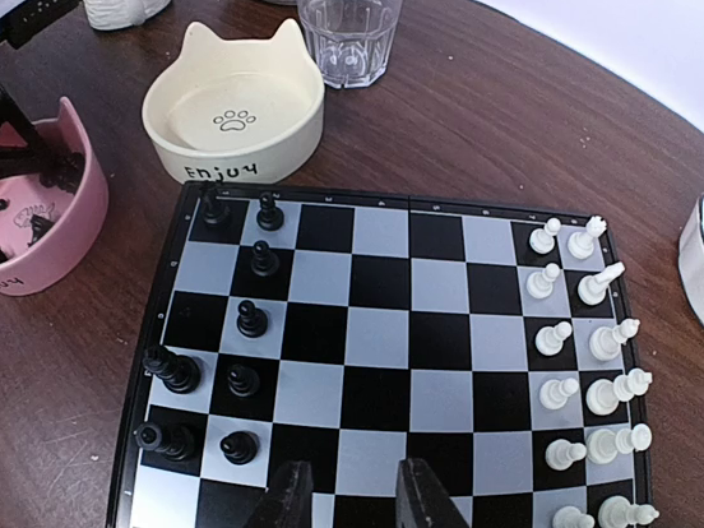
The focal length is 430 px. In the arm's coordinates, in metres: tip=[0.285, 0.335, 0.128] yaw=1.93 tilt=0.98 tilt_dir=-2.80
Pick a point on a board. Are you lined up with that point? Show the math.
Board: pixel (397, 353)
Going straight down, the gripper lands at: (349, 487)
Offset right in the picture ≈ 0.024 m
Offset up in the picture ≈ 0.065 m
Picture right, in the arm's axes = (cos(yaw), sin(yaw)) = (cos(1.93), sin(1.93)) = (-0.352, 0.936)
Picture up, in the arm's axes = (-sin(yaw), cos(yaw)) = (-0.936, -0.352)
Move = offset right × picture right + offset up × picture up = 0.024 × (-0.352, 0.936) + 0.065 × (-0.936, -0.352) = (-0.069, 0.000) m
New position = tip + move = (0.285, 0.335) + (-0.069, 0.000) = (0.216, 0.335) m
Length of the move = √((-0.069)² + 0.000²) = 0.069 m
Lined up (within 0.02 m)? 0.069 ≥ 0.02, so no
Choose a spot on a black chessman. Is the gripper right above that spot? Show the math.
Black chessman: pixel (179, 370)
Going straight down, the gripper lands at: (349, 487)
Offset right in the picture ≈ -0.079 m
Offset up in the picture ≈ 0.049 m
Picture right, in the arm's axes = (cos(yaw), sin(yaw)) = (cos(1.93), sin(1.93)) = (-0.352, 0.936)
Picture up, in the arm's axes = (-sin(yaw), cos(yaw)) = (-0.936, -0.352)
Move = offset right × picture right + offset up × picture up = -0.079 × (-0.352, 0.936) + 0.049 × (-0.936, -0.352) = (-0.018, -0.091) m
New position = tip + move = (0.285, 0.335) + (-0.018, -0.091) = (0.267, 0.244) m
Length of the move = √((-0.018)² + (-0.091)²) = 0.093 m
Lined up (within 0.02 m)? 0.093 ≥ 0.02, so no
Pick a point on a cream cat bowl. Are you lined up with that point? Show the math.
Cream cat bowl: pixel (232, 112)
Going straight down, the gripper lands at: (349, 487)
Offset right in the picture ≈ -0.085 m
Offset up in the picture ≈ 0.244 m
Picture right, in the arm's axes = (cos(yaw), sin(yaw)) = (cos(1.93), sin(1.93)) = (-0.352, 0.936)
Picture up, in the arm's axes = (-sin(yaw), cos(yaw)) = (-0.936, -0.352)
Move = offset right × picture right + offset up × picture up = -0.085 × (-0.352, 0.936) + 0.244 × (-0.936, -0.352) = (-0.198, -0.165) m
New position = tip + move = (0.285, 0.335) + (-0.198, -0.165) = (0.087, 0.170) m
Length of the move = √((-0.198)² + (-0.165)²) = 0.258 m
Lined up (within 0.02 m)? 0.258 ≥ 0.02, so no
